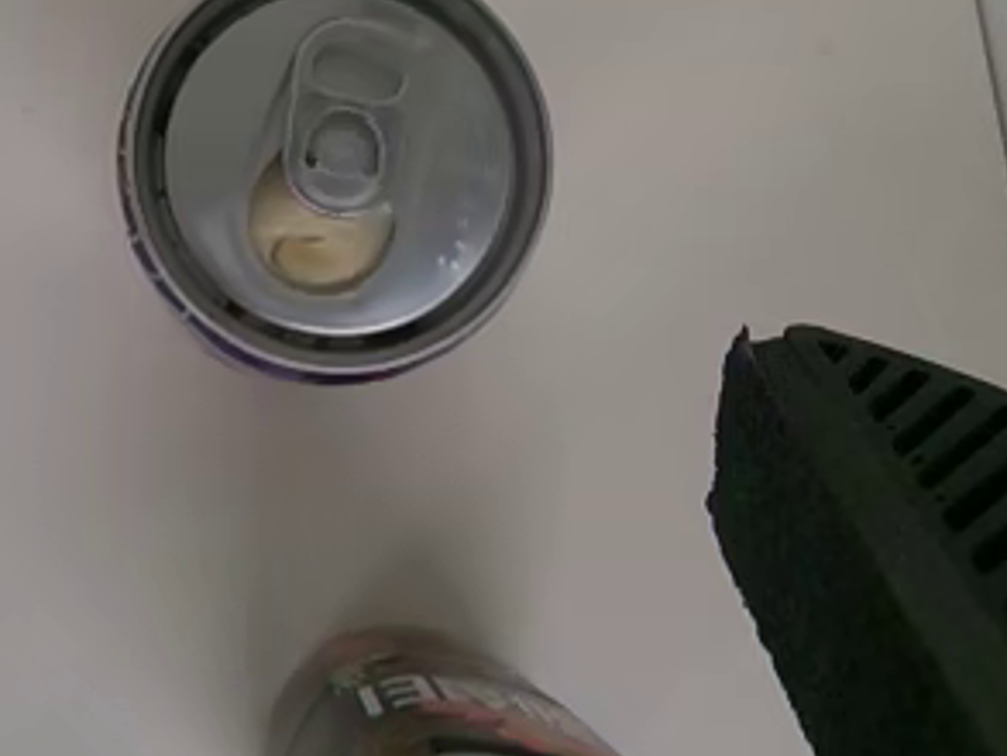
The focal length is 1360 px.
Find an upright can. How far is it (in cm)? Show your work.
Pixel: (438, 201)
Endpoints: (183, 317), (490, 11)
Size in the image = sqrt((490 - 183)**2 + (317 - 11)**2) = 433 px
Real size ~ 5.5 cm
Depth = focal length * real size / size in the image = 1360 * 5.5 / 433 = 17.3 cm
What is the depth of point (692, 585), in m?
0.33
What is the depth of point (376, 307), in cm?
17.3
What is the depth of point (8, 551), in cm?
31.1
